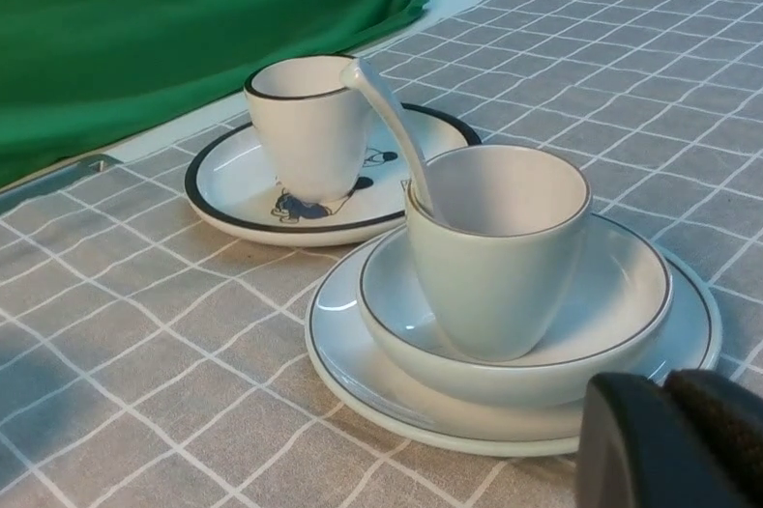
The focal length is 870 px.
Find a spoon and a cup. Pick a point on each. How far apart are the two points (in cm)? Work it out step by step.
Spoon: pixel (359, 75), depth ≈ 33.9 cm
Cup: pixel (307, 111), depth ≈ 49.2 cm
Offset across the image ≈ 2.2 cm
Depth offset = 49.2 - 33.9 = 15.3 cm
Distance = sqrt(offset across the image^2 + depth offset^2) = sqrt(2.2^2 + 15.3^2) = 15.5 cm
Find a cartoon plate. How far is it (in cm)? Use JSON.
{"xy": [243, 201], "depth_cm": 55.5}
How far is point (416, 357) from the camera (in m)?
0.331
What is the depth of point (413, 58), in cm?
77.9
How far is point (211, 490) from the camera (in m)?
0.352
